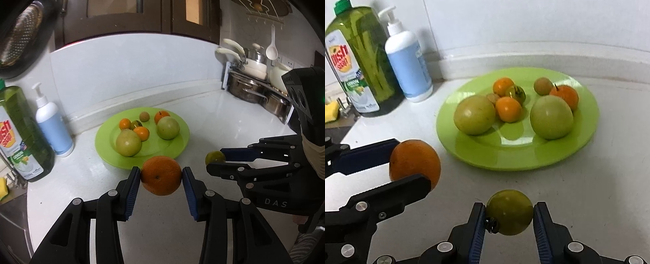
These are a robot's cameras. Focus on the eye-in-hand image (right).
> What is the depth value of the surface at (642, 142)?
21.0 cm
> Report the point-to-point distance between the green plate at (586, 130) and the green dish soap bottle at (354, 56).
37.3 cm
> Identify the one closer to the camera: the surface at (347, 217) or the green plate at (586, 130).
the surface at (347, 217)
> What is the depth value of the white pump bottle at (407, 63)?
32.1 cm
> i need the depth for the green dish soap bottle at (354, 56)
28.3 cm
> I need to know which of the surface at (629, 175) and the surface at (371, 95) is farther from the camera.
the surface at (371, 95)
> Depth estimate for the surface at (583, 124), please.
22.8 cm
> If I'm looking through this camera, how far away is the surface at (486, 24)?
33.6 cm
